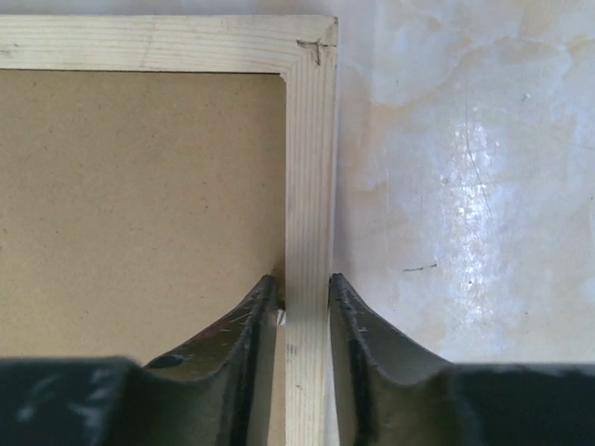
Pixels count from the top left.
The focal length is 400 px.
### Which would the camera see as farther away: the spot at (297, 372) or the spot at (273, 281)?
The spot at (297, 372).

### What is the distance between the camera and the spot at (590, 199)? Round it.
14 cm.

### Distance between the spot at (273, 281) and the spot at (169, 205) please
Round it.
5 cm.

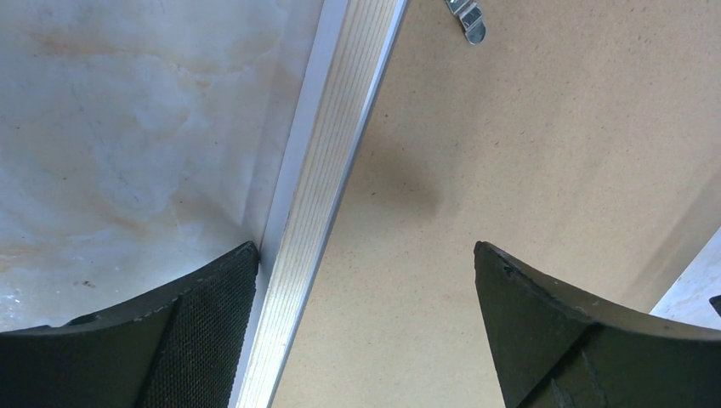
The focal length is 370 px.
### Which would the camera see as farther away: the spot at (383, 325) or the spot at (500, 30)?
The spot at (383, 325).

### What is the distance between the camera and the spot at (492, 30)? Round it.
14 cm.

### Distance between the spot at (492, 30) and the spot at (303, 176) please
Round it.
9 cm.

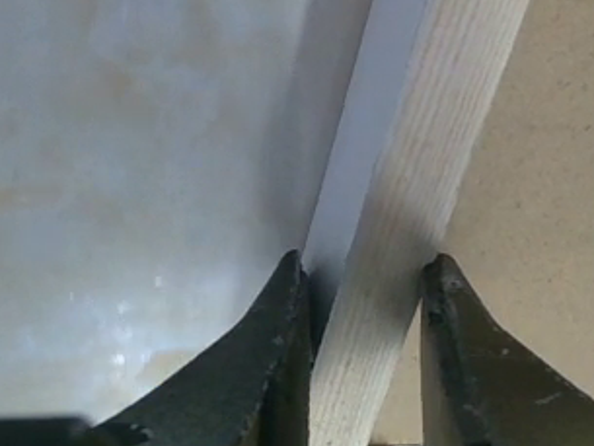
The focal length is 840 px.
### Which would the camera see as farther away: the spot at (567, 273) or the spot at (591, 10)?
The spot at (567, 273).

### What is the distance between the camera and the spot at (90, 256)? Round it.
15 cm.

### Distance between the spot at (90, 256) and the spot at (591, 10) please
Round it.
9 cm.

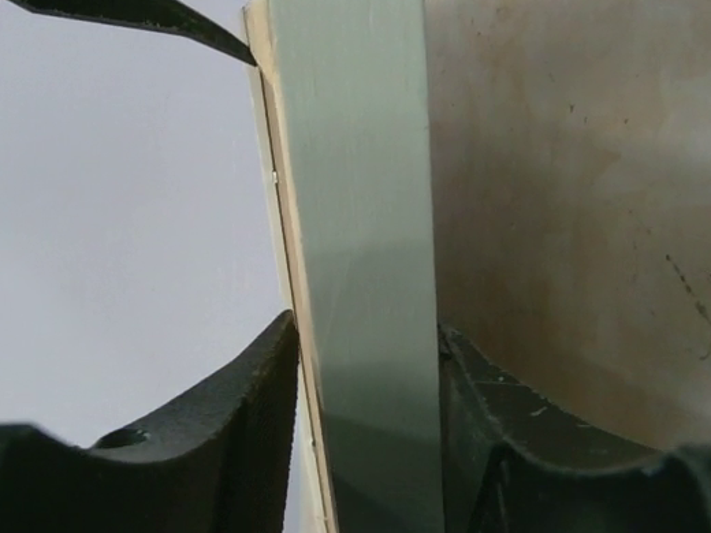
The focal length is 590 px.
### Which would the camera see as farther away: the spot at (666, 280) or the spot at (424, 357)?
The spot at (666, 280).

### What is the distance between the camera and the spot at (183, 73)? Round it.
69 cm.

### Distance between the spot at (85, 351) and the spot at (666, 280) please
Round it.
71 cm.

